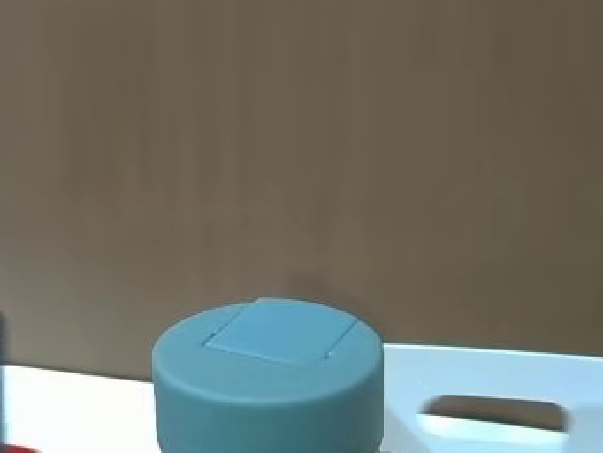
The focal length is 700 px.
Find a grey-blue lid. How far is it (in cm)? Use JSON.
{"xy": [267, 386], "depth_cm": 12.1}
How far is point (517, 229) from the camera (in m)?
0.425
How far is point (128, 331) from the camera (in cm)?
52.5
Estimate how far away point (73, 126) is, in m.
0.453
